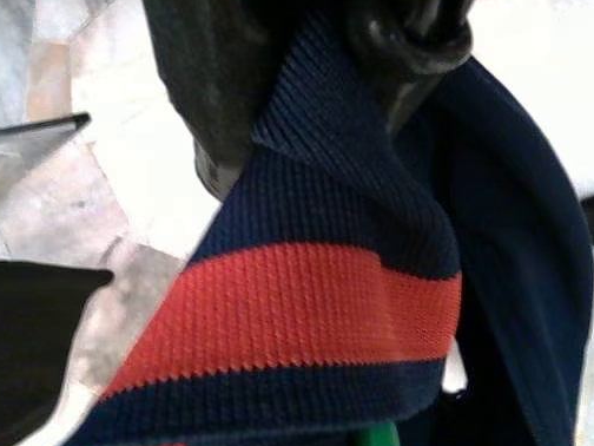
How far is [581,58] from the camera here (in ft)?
2.131

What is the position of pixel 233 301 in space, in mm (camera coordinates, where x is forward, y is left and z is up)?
(54, 7, -9)

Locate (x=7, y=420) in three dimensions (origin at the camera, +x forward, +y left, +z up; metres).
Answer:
(0.741, 0.476, -0.325)

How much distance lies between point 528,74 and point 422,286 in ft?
2.305

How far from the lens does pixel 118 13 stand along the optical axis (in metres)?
0.938

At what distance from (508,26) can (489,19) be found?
0.028 m

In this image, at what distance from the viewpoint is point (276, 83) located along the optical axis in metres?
0.058

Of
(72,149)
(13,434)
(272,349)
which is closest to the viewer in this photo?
(272,349)

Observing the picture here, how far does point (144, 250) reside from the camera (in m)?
0.884

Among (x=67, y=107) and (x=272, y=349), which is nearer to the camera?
(x=272, y=349)

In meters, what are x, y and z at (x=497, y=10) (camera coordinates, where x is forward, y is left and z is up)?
(0.685, -0.284, 0.302)

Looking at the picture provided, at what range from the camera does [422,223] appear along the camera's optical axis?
0.210ft

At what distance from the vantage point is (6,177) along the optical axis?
1.024 meters

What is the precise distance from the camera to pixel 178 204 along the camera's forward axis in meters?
0.864

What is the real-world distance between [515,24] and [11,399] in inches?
37.65

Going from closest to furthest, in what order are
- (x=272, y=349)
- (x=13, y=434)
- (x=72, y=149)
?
1. (x=272, y=349)
2. (x=13, y=434)
3. (x=72, y=149)

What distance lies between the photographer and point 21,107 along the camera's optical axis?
3.344ft

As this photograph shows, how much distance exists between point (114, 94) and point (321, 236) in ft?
3.232

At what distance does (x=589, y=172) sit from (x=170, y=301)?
709 millimetres

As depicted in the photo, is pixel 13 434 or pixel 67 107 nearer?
pixel 13 434

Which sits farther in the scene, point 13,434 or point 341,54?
point 13,434

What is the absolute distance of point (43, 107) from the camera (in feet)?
3.266

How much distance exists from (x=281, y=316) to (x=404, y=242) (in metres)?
0.021
